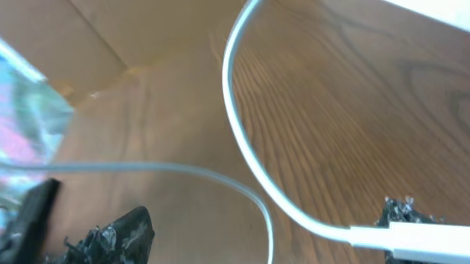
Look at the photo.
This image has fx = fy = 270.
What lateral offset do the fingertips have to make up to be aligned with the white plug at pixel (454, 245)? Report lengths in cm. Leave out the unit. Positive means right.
4.7
